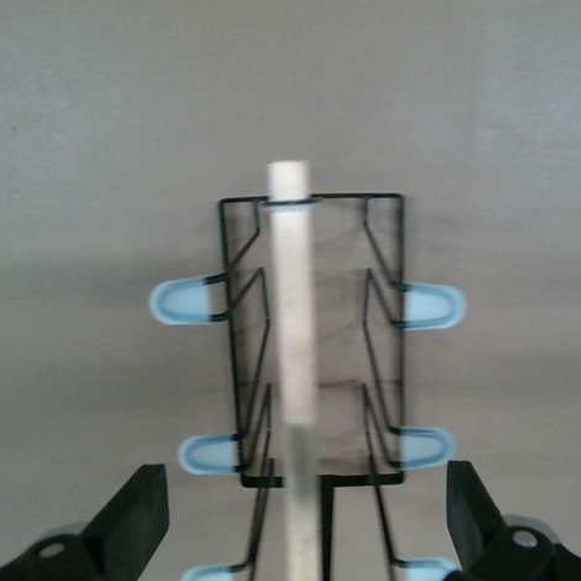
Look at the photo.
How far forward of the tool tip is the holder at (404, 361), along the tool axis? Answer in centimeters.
20.1 cm.

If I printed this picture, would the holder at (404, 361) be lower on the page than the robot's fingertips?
No.

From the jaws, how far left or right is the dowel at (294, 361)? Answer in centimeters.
1.2 cm left.

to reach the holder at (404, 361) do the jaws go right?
Yes.

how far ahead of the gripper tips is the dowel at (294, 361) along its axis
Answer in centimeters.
7.5 cm.

